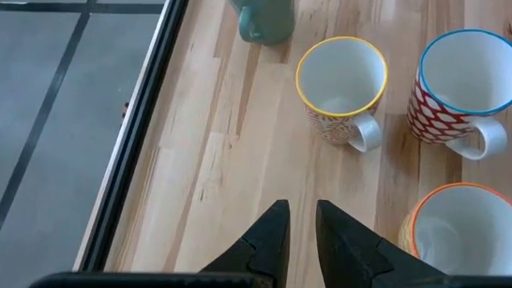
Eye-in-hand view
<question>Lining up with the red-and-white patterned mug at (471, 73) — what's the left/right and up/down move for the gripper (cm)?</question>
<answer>right by 17.6 cm, up by 3.6 cm</answer>
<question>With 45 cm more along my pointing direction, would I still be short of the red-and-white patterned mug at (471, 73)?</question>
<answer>no</answer>
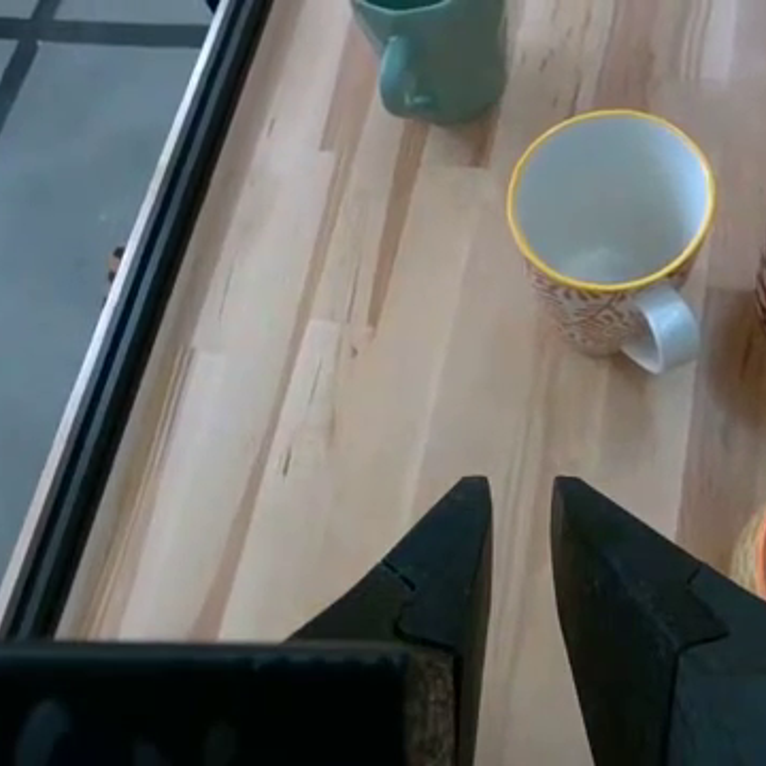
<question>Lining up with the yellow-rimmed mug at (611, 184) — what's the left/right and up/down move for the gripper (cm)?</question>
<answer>right by 5.7 cm, up by 3.6 cm</answer>
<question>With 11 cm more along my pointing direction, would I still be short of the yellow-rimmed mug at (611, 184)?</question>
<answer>yes</answer>
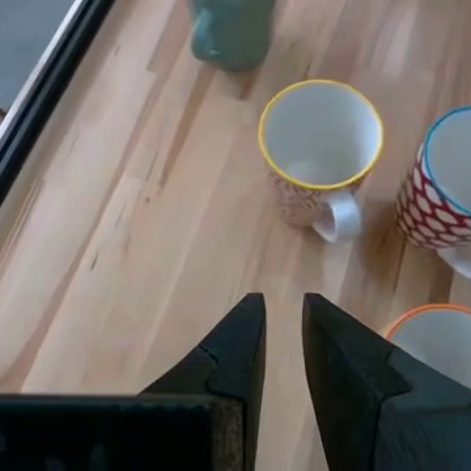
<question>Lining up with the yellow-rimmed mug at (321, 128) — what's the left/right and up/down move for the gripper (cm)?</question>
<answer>right by 4.5 cm, up by 2.3 cm</answer>
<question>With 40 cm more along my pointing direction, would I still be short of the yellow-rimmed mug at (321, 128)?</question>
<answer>no</answer>
